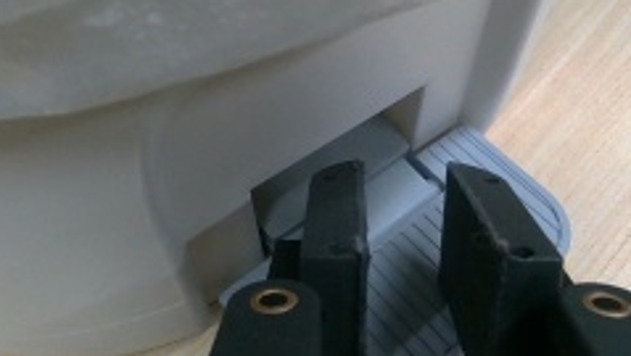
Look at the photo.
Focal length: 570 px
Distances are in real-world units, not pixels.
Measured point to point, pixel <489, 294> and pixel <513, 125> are 9 cm apart.
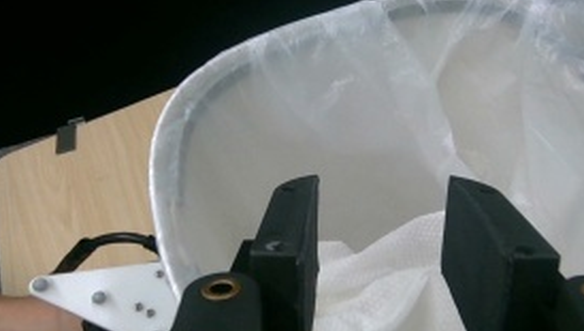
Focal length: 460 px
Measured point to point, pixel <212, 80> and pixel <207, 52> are 121 cm apart.
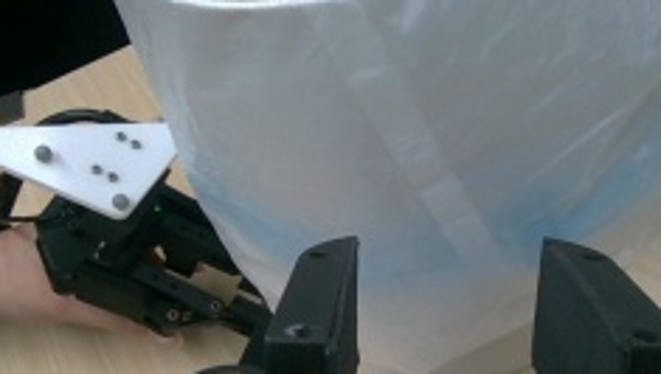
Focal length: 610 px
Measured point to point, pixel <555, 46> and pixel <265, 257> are 12 cm apart.
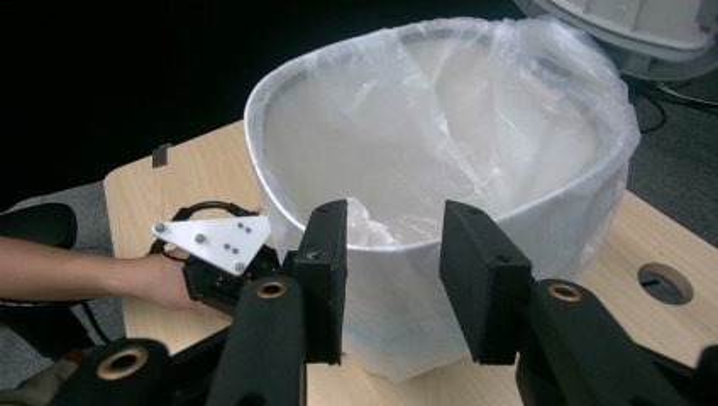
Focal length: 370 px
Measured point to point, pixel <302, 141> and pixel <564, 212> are 18 cm apart.
